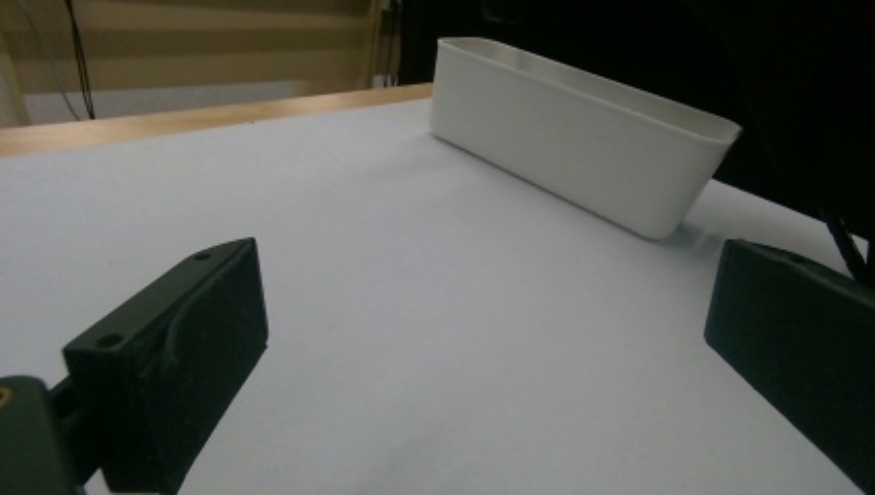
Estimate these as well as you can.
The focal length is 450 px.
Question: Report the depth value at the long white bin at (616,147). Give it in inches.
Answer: 14.2 inches or so.

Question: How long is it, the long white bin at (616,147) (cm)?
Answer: around 25.9 centimeters

